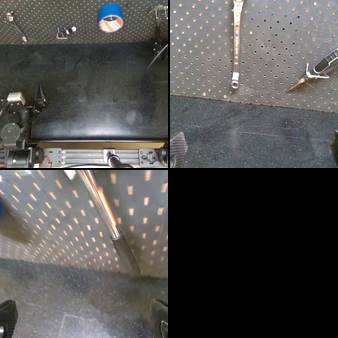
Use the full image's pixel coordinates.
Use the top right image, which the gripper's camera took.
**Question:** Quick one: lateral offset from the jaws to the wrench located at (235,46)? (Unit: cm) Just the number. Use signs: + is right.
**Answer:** -5.6

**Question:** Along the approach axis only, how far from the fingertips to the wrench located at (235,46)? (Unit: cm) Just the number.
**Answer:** 24.5

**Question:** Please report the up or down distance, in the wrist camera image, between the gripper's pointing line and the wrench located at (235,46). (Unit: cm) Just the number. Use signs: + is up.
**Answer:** 0.3

